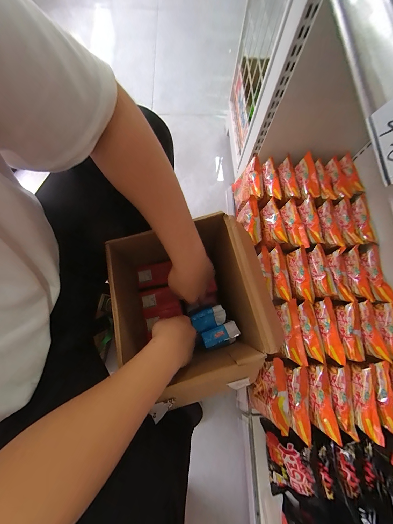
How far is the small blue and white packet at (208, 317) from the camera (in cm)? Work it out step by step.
Opposite edges: (192, 325), (225, 312)
True size ≈ 8.8 cm
Size in pixels = √((225 - 192)² + (325 - 312)²) = 35 px
Focal length ≈ 200 px
Depth = focal length · true size / size in pixels = 200 · 8.8 / 35 = 50.3 cm
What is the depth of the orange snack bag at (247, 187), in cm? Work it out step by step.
Opposite edges: (256, 156), (236, 211)
True size ≈ 18.1 cm
Size in pixels = √((256 - 236)² + (211 - 156)²) = 59 px
Depth = focal length · true size / size in pixels = 200 · 18.1 / 59 = 61.4 cm
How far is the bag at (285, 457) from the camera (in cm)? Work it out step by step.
Opposite edges: (266, 418), (278, 492)
True size ≈ 17.0 cm
Size in pixels = √((278 - 266)² + (492 - 418)²) = 75 px
Depth = focal length · true size / size in pixels = 200 · 17.0 / 75 = 45.3 cm
